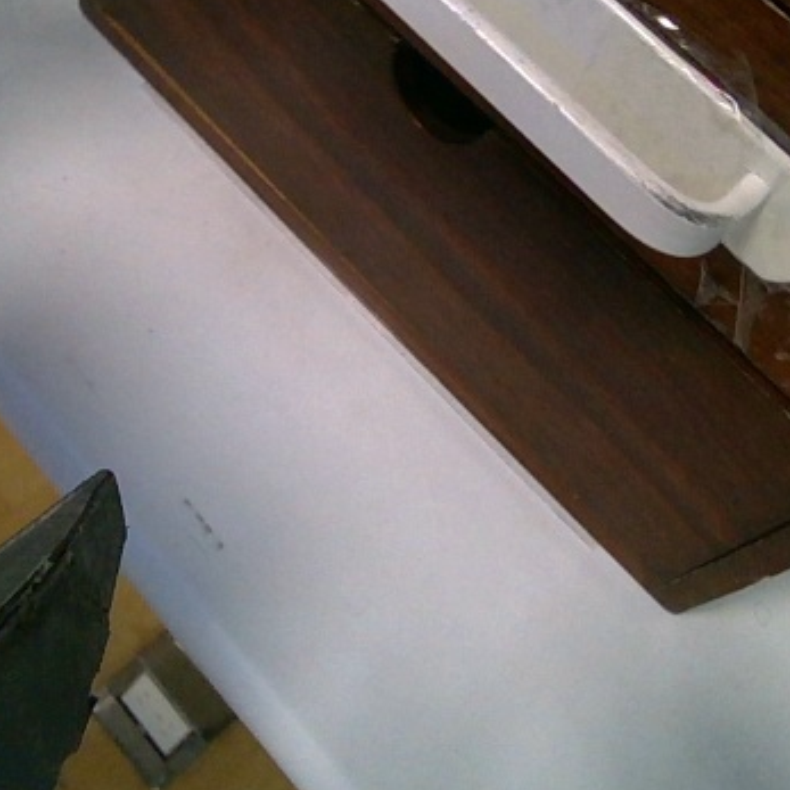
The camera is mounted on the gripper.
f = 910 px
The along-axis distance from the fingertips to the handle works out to 16.2 centimetres.
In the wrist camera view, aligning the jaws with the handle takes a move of 2.1 centimetres to the right and 1.6 centimetres up.
